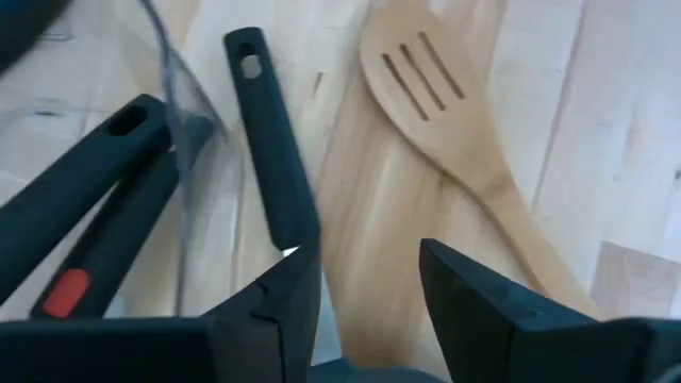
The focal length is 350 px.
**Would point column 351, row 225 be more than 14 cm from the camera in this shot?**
Yes.

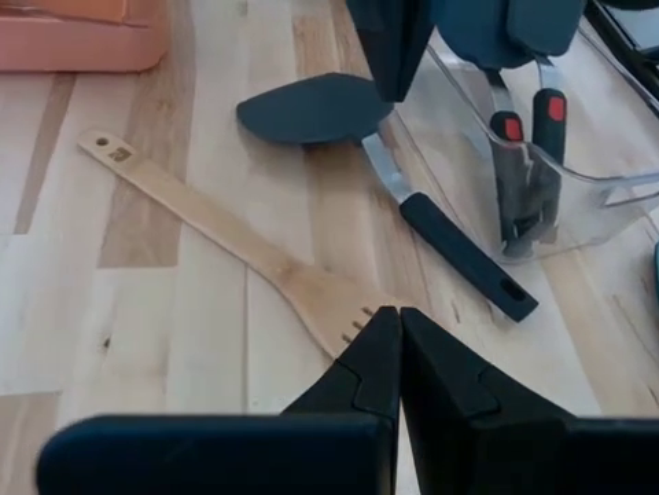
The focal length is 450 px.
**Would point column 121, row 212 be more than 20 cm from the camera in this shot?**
Yes.

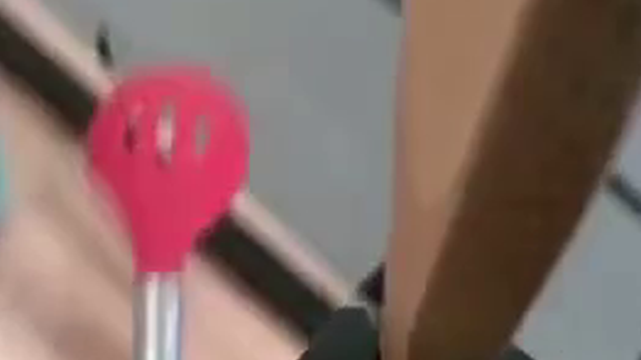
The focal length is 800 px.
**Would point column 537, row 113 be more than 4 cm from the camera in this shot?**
Yes.

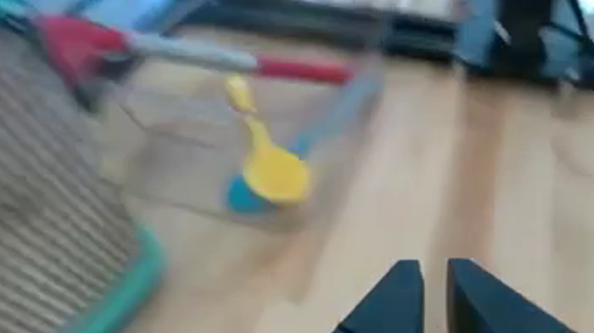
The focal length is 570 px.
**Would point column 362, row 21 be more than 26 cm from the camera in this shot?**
Yes.

